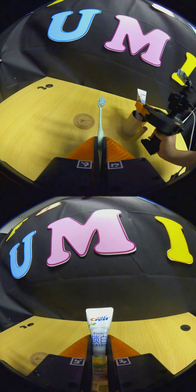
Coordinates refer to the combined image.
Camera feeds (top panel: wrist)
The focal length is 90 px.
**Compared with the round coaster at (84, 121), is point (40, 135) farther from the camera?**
No.

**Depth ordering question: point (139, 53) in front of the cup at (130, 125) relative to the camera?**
No.

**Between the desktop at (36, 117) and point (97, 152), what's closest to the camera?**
That would be point (97, 152).

